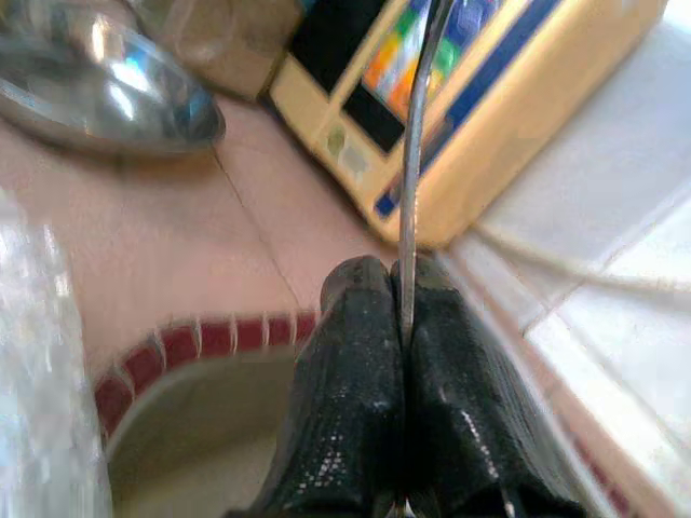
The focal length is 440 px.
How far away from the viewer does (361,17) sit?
0.351 m

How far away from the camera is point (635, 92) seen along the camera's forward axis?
371 mm

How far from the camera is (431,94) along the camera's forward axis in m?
0.310

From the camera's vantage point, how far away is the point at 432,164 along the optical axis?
31.2 centimetres

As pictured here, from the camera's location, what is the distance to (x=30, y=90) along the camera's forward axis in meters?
0.246

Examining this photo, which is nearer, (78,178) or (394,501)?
(394,501)

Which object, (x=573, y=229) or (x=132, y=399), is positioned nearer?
(x=132, y=399)

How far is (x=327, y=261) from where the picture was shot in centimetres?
30.3

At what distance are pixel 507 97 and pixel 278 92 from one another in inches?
8.89

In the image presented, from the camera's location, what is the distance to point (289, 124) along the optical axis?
436 millimetres

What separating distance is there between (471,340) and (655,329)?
379 millimetres

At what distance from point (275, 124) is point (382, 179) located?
15.3 cm

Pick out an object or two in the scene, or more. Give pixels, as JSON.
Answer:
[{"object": "thin metal utensil", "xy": [416, 130]}]

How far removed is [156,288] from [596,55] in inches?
12.54

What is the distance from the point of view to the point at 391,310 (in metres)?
0.070

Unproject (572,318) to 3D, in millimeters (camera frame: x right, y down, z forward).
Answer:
(210, 59, 392)

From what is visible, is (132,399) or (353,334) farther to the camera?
(132,399)

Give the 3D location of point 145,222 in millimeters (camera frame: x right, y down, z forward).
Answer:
(-105, -17, 224)
